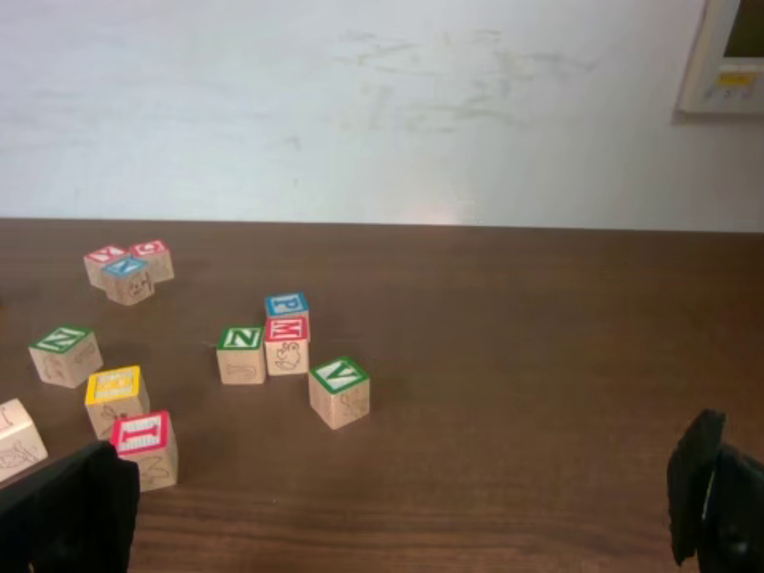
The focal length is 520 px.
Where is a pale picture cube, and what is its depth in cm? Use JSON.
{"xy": [64, 352], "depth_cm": 35.2}
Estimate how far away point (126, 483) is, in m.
0.090
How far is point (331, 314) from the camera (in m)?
0.457
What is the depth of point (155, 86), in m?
0.550
